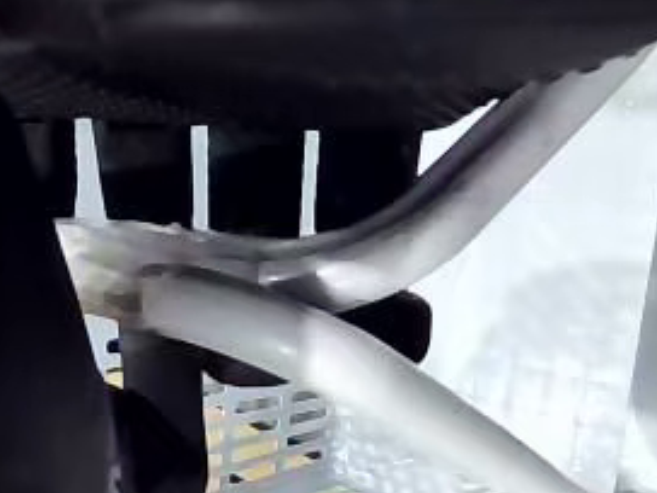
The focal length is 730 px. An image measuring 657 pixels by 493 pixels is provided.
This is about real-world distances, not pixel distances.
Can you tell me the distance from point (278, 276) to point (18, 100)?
0.122ft

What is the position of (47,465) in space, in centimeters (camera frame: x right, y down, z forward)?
(-2.4, 1.9, 6.1)

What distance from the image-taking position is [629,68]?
0.316 ft

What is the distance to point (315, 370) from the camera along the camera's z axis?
8.5cm

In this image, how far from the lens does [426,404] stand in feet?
0.29

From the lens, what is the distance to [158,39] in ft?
0.18

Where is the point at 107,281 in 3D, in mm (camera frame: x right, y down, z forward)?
(-27, 4, 87)

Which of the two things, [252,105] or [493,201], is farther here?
[493,201]

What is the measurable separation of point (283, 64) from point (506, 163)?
41 millimetres

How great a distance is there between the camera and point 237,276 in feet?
0.29

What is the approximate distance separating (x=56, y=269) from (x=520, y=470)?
75 millimetres

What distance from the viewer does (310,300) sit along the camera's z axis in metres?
0.09

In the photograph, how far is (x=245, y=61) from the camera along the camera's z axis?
58 millimetres

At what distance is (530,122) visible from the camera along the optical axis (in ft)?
0.29

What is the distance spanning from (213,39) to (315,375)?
4.4 cm

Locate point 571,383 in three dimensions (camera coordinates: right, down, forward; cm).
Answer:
(11.6, 6.6, 36.3)

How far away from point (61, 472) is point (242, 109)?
3.6 cm

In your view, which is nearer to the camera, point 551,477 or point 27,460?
point 27,460

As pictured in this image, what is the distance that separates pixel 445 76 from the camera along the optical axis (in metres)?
0.06

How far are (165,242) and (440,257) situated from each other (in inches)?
1.36
